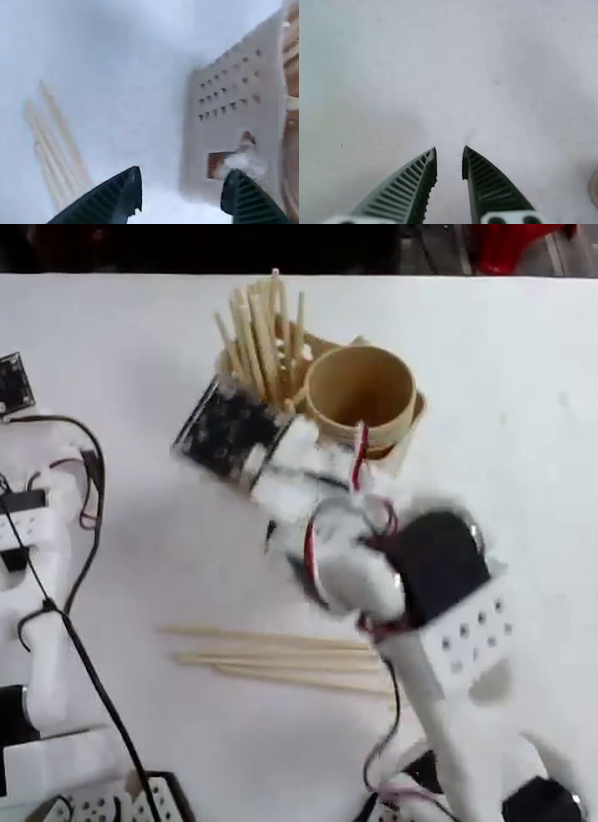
For this image, determine the depth of pixel (160, 205). (Unit: centimeters) -> About 33.4cm
How far is pixel (59, 56) away from pixel (198, 62) (centimeters)? -> About 16.4cm
Pixel (7, 169): less than 20cm from camera? -> No
